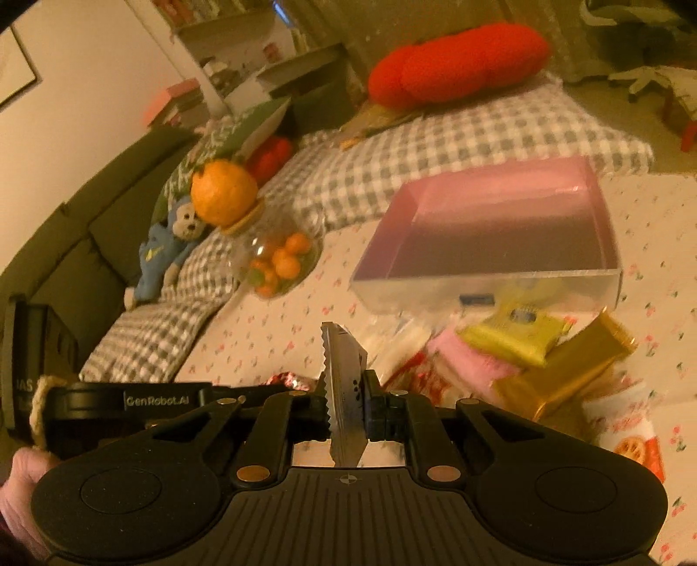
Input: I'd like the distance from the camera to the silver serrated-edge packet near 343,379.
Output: The silver serrated-edge packet near 343,379 has a depth from the camera of 10.3cm.
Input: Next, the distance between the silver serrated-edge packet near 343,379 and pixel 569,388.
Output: Straight-line distance, the silver serrated-edge packet near 343,379 to pixel 569,388: 15.6cm.
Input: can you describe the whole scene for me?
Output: a black gripper is holding a shiny packet with a serrated edge over a table with a small floral print cloth. a pile of wrapped snacks and an empty pink box sit on the table, next to a jar of orange fruit with a bigger orange one on top. behind that there's a green sofa with a blue stuffed toy, checked fabric and a puffy red cushion.
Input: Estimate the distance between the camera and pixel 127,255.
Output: The depth at pixel 127,255 is 82.8cm.
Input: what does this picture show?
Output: a gripper holding up a small packet in front of some wrapped snacks and an empty pink box on a patterned tablecloth.
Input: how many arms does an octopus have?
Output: an octopus has eight arms.
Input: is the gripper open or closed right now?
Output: closed on a packet
